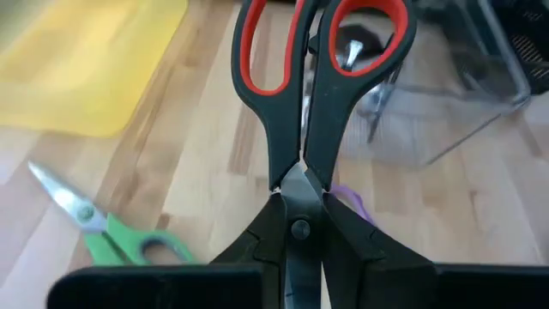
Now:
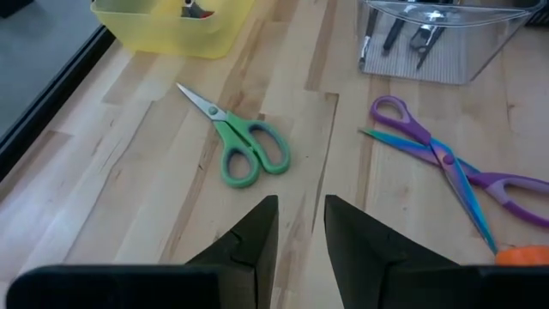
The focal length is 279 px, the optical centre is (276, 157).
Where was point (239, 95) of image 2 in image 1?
[133, 181]
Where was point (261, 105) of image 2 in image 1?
[164, 198]
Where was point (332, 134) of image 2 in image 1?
hidden
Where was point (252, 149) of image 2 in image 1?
hidden
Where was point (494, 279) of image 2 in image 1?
on the gripper
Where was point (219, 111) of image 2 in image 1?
[95, 213]
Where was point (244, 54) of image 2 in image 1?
[144, 115]
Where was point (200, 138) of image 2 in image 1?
[60, 264]
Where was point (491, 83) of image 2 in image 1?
[448, 163]
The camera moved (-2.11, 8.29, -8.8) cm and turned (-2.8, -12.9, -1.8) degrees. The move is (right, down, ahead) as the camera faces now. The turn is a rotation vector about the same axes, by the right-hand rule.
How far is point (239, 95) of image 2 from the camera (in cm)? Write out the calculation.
Match in image 1: (133, 181)
Lens distortion: small
Corrected for the turn = (133, 181) rotated by (2.8, 12.9, 1.8) degrees = (205, 163)
Parallax in y = 163 - 95 = 68 px
Pixels from centre = 163 - 157 = 6 px
Depth = (focal length * move down - pixels from centre * move ahead) / parallax = (279 * 8.29 - 6 * (-8.8)) / 68 = (2312.91 - (-52.8)) / 68 = 2365.71 / 68 = 34.8 cm
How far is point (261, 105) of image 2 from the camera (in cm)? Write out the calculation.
Match in image 1: (164, 198)
Lens distortion: small
Corrected for the turn = (164, 198) rotated by (2.8, 12.9, 1.8) degrees = (231, 180)
Parallax in y = 180 - 105 = 75 px
Pixels from centre = 180 - 157 = 23 px
Depth = (focal length * move down - pixels from centre * move ahead) / parallax = (279 * 8.29 - 23 * (-8.8)) / 75 = (2312.91 - (-202.4)) / 75 = 2515.31 / 75 = 33.5 cm
